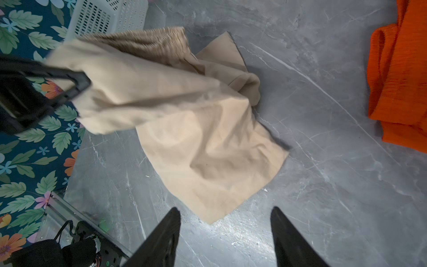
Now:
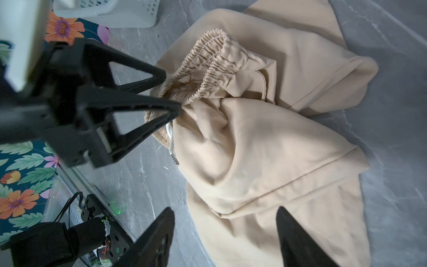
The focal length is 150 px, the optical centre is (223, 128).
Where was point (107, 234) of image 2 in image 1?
[97, 251]
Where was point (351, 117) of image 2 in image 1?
[257, 110]
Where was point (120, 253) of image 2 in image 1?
[110, 265]
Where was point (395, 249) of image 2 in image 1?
[294, 184]
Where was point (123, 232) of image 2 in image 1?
[112, 245]
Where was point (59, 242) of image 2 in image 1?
[54, 256]
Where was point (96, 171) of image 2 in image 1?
[86, 198]
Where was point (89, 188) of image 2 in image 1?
[79, 217]
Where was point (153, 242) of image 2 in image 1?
on the gripper
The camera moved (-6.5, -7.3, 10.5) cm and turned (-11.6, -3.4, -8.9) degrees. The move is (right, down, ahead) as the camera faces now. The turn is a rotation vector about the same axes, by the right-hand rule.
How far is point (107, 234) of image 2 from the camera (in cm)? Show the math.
Match in image 1: (97, 251)
Lens distortion: small, but non-square pixels can throw off triangulation
Estimated depth ~ 34.9 cm
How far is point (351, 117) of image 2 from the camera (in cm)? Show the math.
Match in image 1: (257, 110)
Lens distortion: small
Corrected for the turn = (257, 110) rotated by (11.6, 3.4, 8.9) degrees = (273, 84)
Parallax in x = 273 - 351 = -78 px
Pixels from centre = 273 - 223 = 50 px
Depth = (focal length * move right - pixels from centre * move ahead) / parallax = (150 * (-6.5) - 50 * 10.5) / (-78) = (-975 - 525) / (-78) = -1500 / (-78) = 19.2 cm
